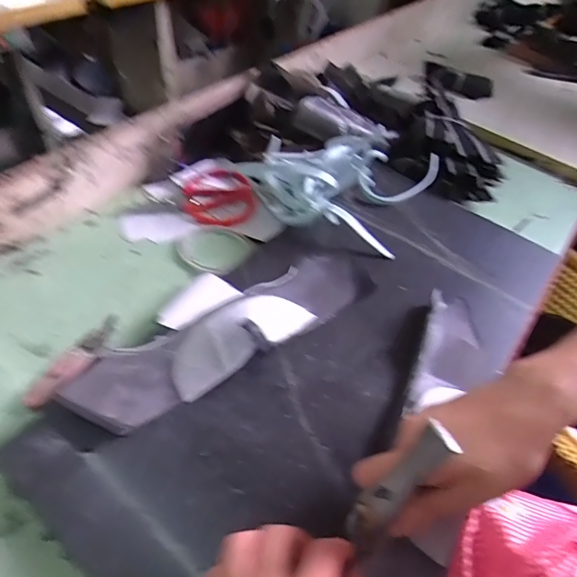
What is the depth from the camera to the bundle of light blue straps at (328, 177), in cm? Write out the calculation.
Edge pixels: (236, 168), (439, 160)
True size across the line of sight: about 27.9 cm
Size in pixels = sqrt((439 - 236)^2 + (168 - 160)^2) = 203 px
Focal length: about 420 px
Distance = focal length * true size / size in pixels = 420 * 27.9 / 203 = 57.7 cm
